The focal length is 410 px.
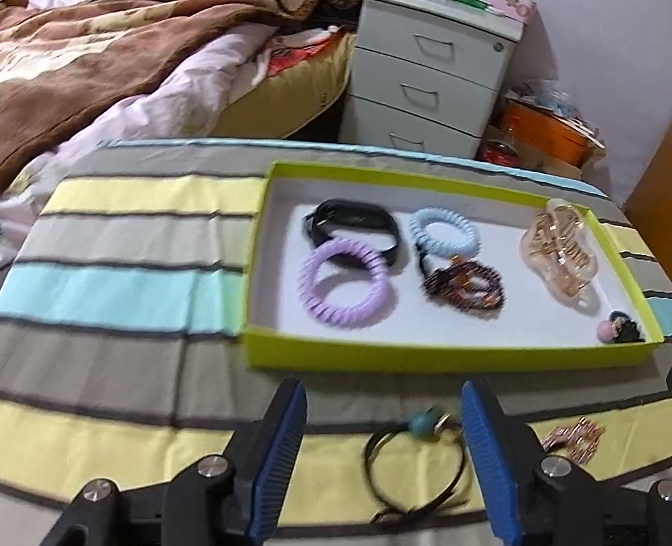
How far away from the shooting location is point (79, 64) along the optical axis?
0.64 metres

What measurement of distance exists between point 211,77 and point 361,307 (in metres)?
0.55

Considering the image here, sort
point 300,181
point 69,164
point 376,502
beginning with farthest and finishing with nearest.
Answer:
1. point 69,164
2. point 300,181
3. point 376,502

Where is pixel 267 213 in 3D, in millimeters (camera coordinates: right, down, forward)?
(-48, -40, 275)

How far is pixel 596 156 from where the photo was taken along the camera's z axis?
40.72 inches

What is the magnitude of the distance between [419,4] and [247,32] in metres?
0.40

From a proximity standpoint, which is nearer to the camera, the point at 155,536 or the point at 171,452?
the point at 155,536

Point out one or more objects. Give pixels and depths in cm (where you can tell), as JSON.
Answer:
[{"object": "bed", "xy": [25, 73]}, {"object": "beaded bracelet", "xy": [464, 288]}, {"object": "blue coil tie", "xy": [445, 232]}, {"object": "striped table", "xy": [124, 291], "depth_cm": 22.8}, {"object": "black band", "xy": [352, 219]}, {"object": "teal bead", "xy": [424, 424], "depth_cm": 18.5}]

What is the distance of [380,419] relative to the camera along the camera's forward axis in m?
0.20

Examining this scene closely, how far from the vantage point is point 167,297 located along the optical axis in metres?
0.23

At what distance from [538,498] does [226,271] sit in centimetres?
21.9

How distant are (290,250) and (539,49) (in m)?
1.30

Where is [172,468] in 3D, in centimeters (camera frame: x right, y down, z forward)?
(-7.8, 9.0, 16.3)

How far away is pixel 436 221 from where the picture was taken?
1.013 ft

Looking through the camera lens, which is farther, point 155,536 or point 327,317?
point 327,317

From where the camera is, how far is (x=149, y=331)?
0.21 m

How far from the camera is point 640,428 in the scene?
0.650 feet

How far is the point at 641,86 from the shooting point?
0.98m
